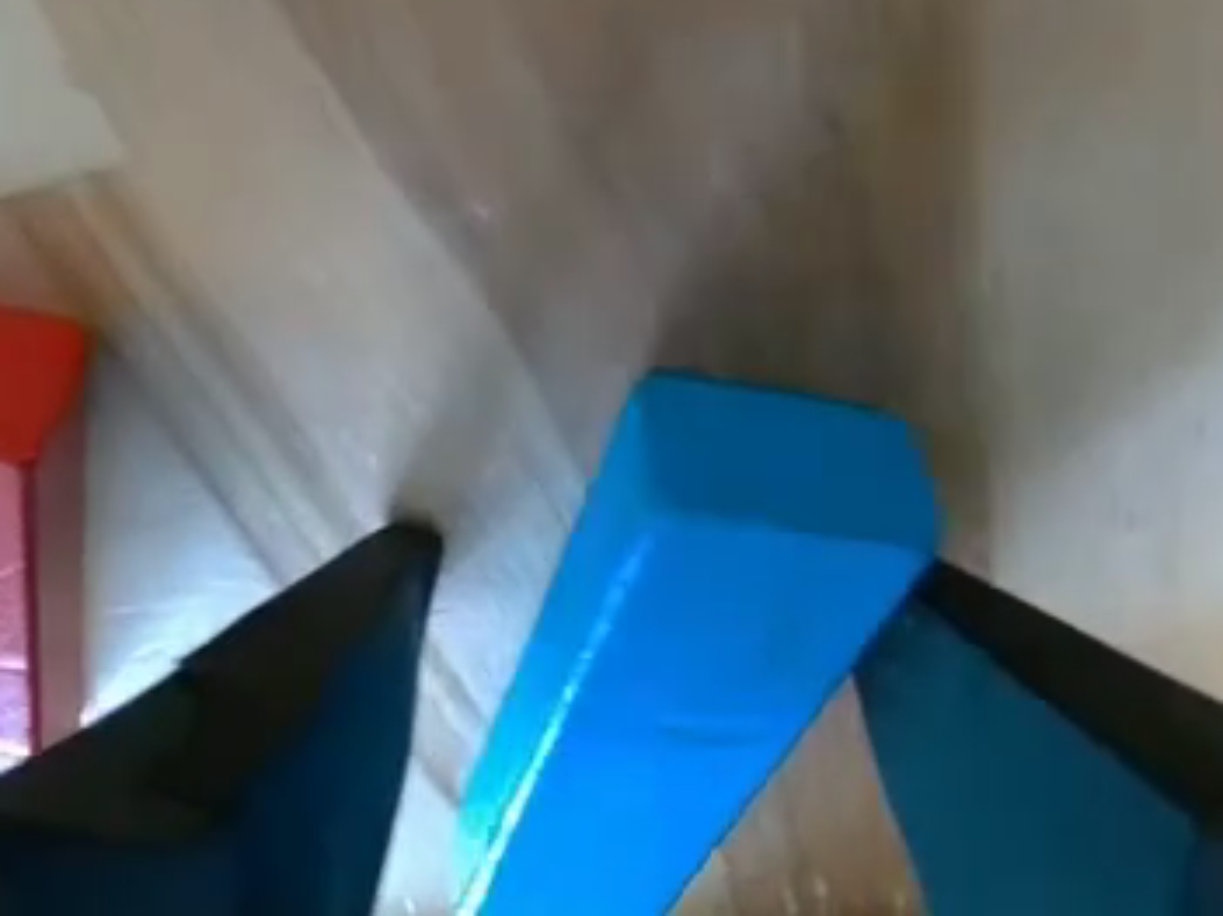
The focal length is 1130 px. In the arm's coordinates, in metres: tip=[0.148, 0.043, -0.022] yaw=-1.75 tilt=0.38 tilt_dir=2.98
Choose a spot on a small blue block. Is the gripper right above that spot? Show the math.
Small blue block: at (757, 531)
Going straight down, the gripper lands at: (655, 586)
Gap right in the image ≈ 0.004 m
Gap up in the image ≈ 0.026 m
Image right, in the arm's axes = (cos(yaw), sin(yaw)) = (cos(-1.75), sin(-1.75)) = (-0.178, -0.984)
Image up, in the arm's axes = (-sin(yaw), cos(yaw)) = (0.984, -0.178)
Move = gap right × image right + gap up × image up = 0.004 × (-0.178, -0.984) + 0.026 × (0.984, -0.178) = (0.025, -0.009) m
Goal = tip + move = (0.148, 0.043) + (0.025, -0.009) = (0.173, 0.034) m
Distance to move = √(0.025² + (-0.009)²) = 0.027 m
Lined up (within 0.02 m)? 0.027 ≥ 0.02, so no
